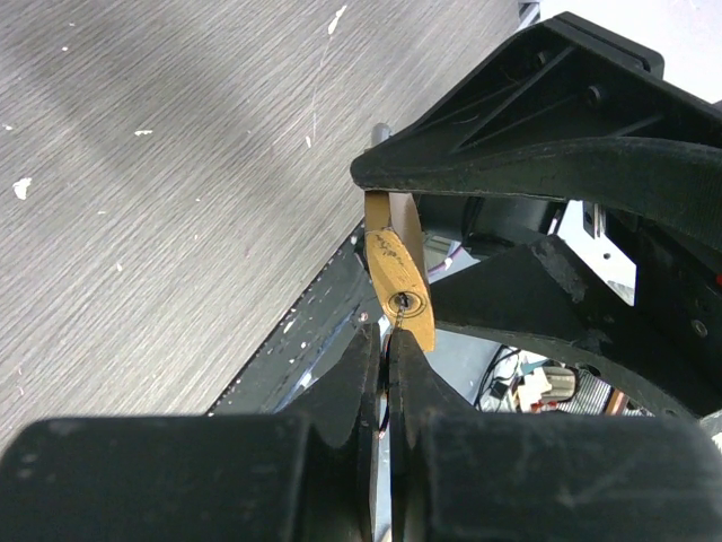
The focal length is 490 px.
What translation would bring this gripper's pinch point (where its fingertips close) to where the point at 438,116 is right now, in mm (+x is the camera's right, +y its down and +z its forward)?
(20, -71, 15)

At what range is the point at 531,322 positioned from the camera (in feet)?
0.61

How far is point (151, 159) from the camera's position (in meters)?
0.28

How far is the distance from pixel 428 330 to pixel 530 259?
0.201 feet

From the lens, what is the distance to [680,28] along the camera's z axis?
51.1 centimetres

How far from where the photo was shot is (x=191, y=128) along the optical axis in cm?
29.4

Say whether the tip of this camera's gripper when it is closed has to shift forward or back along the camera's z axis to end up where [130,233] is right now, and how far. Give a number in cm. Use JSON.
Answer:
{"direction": "forward", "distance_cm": 13.4}

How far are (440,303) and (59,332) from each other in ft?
0.67

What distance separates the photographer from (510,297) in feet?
0.65

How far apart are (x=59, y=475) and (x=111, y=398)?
11.99 inches

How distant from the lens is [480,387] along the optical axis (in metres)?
0.78

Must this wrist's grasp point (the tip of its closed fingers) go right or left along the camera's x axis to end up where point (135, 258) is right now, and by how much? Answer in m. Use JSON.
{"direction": "left", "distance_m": 0.136}

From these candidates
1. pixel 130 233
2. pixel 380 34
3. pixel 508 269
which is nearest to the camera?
pixel 508 269

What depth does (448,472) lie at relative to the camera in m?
0.03

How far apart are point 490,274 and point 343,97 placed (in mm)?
230

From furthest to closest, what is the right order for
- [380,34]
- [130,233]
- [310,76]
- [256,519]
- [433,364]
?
1. [433,364]
2. [380,34]
3. [310,76]
4. [130,233]
5. [256,519]

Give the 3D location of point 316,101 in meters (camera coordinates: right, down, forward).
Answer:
(-0.032, -0.125, 0.362)

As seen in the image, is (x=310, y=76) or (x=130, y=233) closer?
(x=130, y=233)

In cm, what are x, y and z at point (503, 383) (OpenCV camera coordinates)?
(24.3, 19.0, 81.2)

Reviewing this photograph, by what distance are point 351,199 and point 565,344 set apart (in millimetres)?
273

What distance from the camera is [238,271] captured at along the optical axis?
13.73 inches

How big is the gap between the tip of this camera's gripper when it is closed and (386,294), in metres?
0.02

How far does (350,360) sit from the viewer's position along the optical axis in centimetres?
10.8

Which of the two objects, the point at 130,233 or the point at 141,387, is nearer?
the point at 130,233

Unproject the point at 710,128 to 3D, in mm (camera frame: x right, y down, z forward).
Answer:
(76, -31, 101)

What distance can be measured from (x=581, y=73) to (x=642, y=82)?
0.02 meters

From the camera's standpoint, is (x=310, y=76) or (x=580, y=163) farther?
(x=310, y=76)
